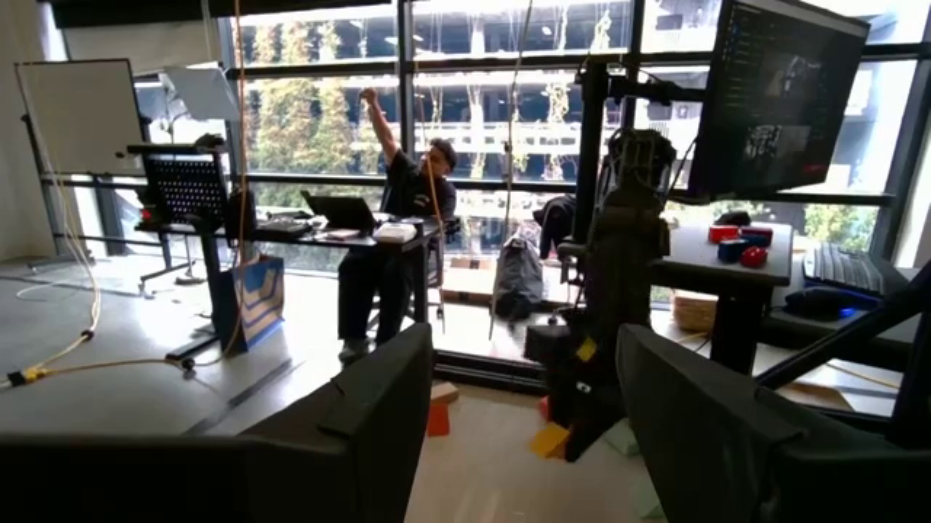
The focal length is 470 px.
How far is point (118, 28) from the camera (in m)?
3.69
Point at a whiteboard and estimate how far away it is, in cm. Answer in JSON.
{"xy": [79, 93], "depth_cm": 346.3}
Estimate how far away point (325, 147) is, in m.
3.54
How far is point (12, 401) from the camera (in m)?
2.30
